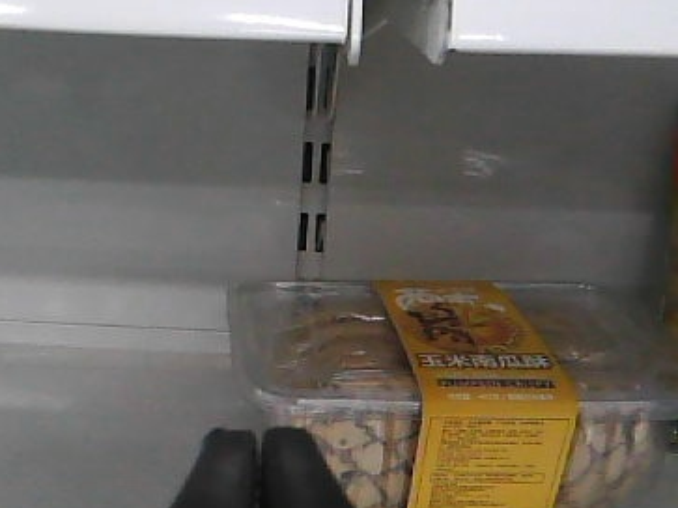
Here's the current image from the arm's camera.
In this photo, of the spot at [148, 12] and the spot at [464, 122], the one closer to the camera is the spot at [148, 12].
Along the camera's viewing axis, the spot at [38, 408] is 0.58 metres out.
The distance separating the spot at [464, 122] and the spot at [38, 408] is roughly 0.33 metres.
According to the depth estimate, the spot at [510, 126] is 0.61 metres from the camera.
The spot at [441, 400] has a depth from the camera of 0.43 metres.
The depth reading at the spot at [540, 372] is 0.46 metres.
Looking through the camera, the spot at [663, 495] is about 0.53 metres away.
